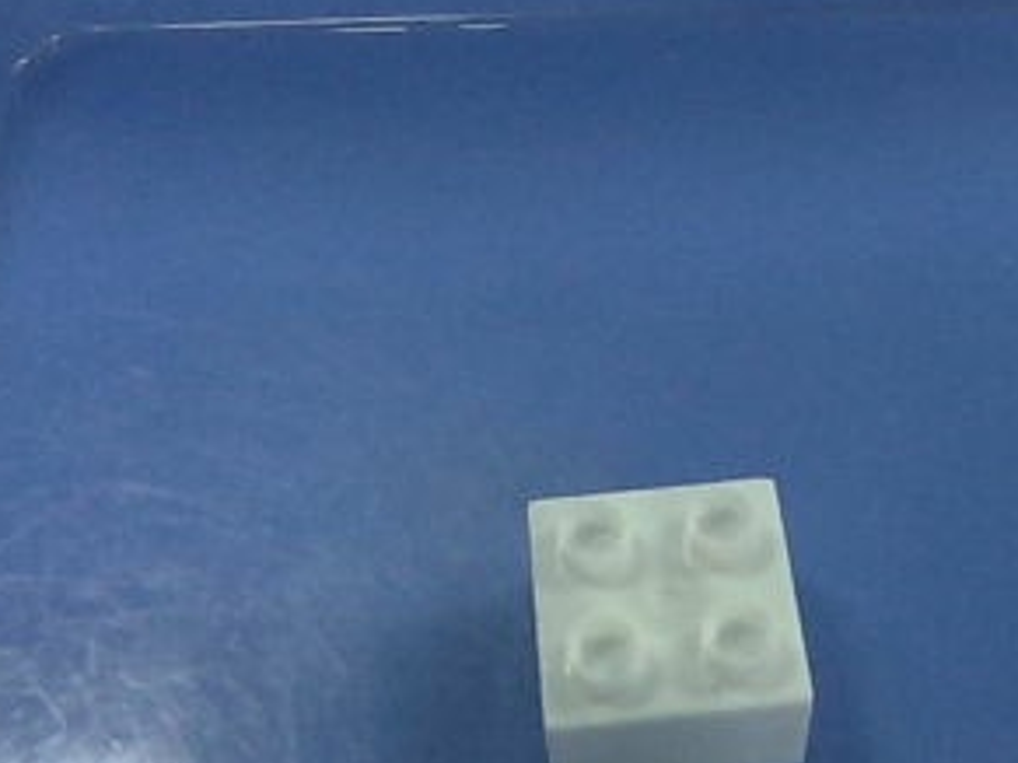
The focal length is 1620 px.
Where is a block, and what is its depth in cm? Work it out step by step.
Location: (676, 673)
Edges: (539, 646), (800, 621)
Span in pixels = sqrt((800 - 539)**2 + (646 - 621)**2) = 262 px
True span ~ 3.1 cm
Depth = focal length * true span / span in pixels = 1620 * 3.1 / 262 = 19.2 cm
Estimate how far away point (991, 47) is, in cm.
28.5
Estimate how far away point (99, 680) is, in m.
0.210
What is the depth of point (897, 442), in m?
0.236
